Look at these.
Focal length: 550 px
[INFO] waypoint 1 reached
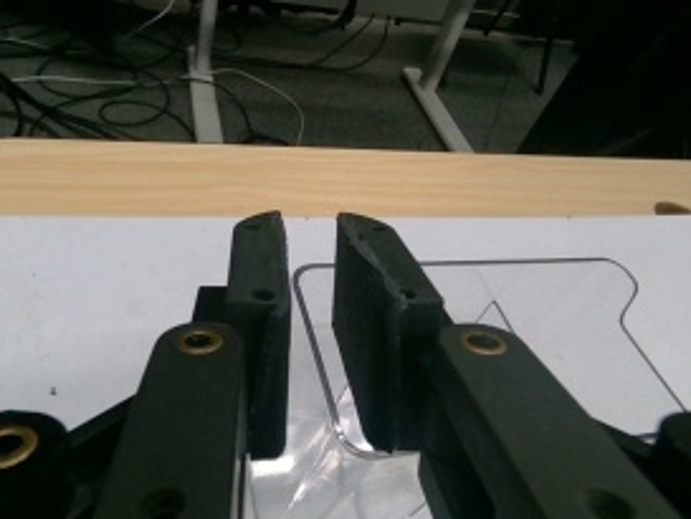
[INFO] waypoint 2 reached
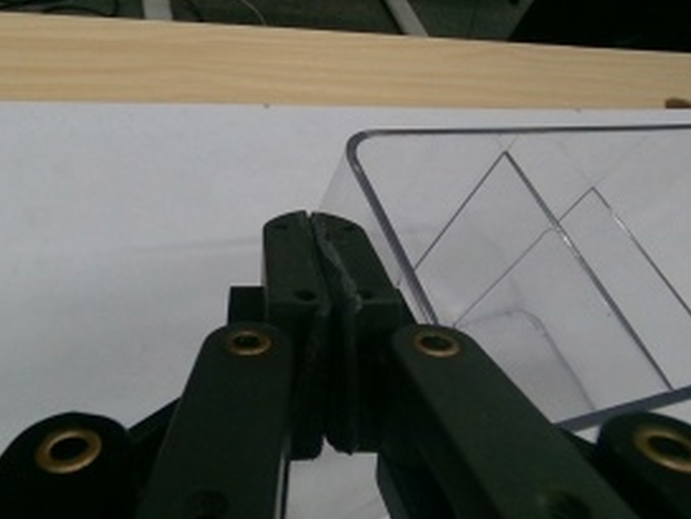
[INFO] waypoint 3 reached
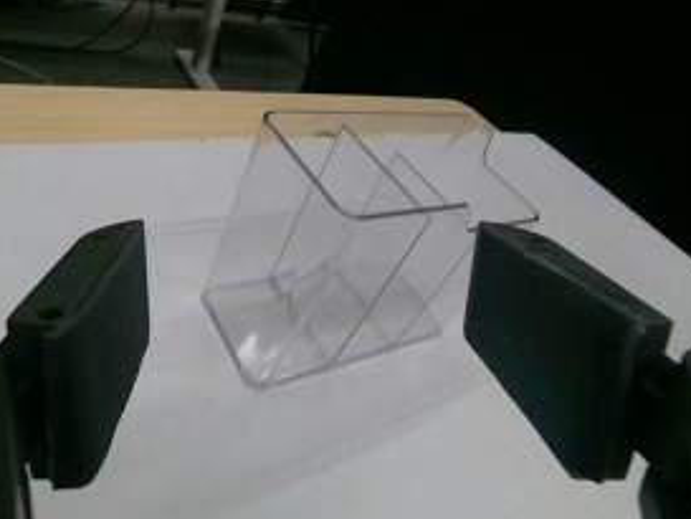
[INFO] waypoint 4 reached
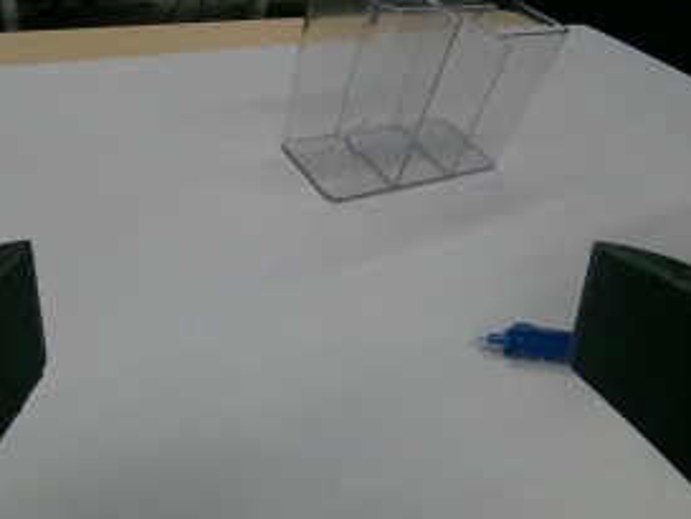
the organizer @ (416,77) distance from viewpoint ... 25.9 cm
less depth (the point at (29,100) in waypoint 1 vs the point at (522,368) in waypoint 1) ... the point at (522,368) in waypoint 1
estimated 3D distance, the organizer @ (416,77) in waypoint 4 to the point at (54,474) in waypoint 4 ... 21.8 cm
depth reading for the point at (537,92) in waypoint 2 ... 39.5 cm
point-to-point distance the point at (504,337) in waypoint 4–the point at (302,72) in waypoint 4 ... 16.1 cm
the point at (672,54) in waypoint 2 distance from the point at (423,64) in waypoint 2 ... 26.3 cm
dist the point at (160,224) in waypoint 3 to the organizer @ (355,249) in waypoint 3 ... 13.8 cm
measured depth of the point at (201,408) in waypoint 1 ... 6.0 cm
